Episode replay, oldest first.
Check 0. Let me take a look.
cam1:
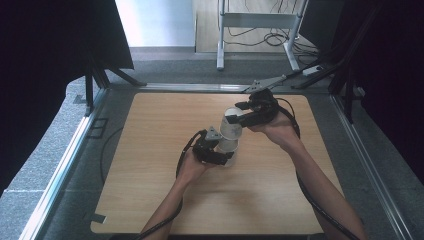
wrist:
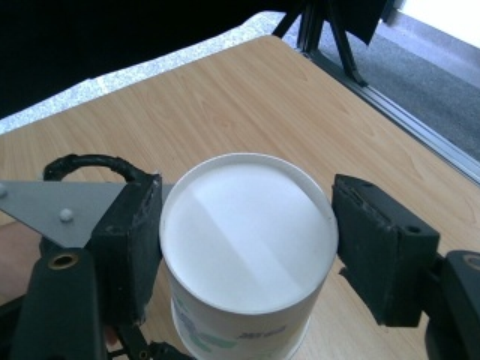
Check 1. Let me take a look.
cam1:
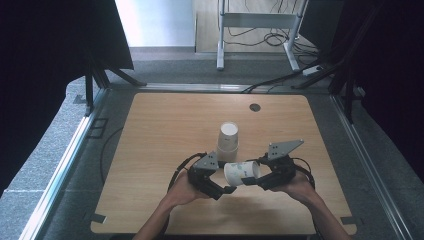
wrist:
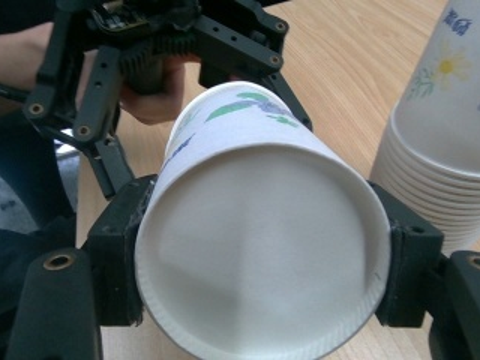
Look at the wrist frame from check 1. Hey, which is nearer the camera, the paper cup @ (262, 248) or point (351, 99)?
paper cup @ (262, 248)
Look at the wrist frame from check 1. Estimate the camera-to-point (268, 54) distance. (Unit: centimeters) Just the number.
16.3
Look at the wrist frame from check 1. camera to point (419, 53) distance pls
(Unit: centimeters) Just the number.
39.4
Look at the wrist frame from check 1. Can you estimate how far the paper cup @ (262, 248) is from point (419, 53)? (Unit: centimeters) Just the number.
41.2
